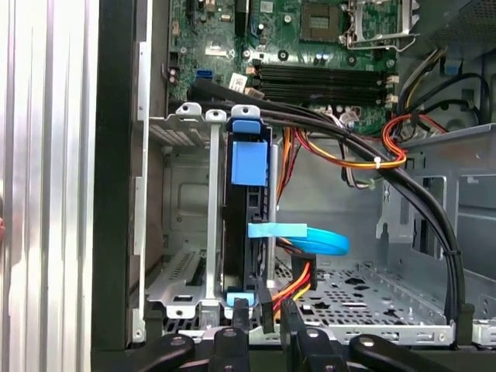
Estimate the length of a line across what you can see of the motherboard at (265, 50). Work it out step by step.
True size ≈ 23.6 cm
Endpoints: (170, 33), (390, 74)
Size in pixels = √((390 − 170)² + (74 − 33)²) = 224 px
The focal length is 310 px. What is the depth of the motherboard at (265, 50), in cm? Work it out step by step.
Distance from the camera = focal length × true size / size in pixels = 310 × 23.6 / 224 = 32.7 cm
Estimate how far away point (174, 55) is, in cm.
31.3
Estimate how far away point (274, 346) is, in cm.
17.7
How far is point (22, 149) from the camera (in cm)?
32.9
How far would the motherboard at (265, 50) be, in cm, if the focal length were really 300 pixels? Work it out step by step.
Distance from the camera = focal length × true size / size in pixels = 300 × 23.6 / 224 = 31.6 cm
